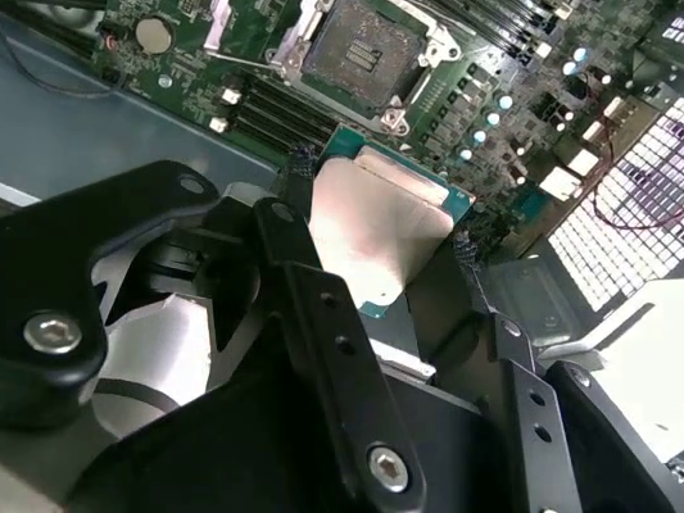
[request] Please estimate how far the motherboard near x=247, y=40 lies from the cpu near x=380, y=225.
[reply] 20.7 centimeters.
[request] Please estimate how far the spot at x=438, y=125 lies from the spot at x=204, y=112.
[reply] 15.0 centimeters.
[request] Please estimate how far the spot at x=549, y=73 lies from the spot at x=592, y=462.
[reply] 28.0 centimeters.
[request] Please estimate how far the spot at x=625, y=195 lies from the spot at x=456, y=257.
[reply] 20.5 centimeters.
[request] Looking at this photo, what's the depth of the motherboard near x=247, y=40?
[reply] 30.0 centimeters.
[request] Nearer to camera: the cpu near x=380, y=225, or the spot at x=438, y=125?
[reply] The cpu near x=380, y=225.
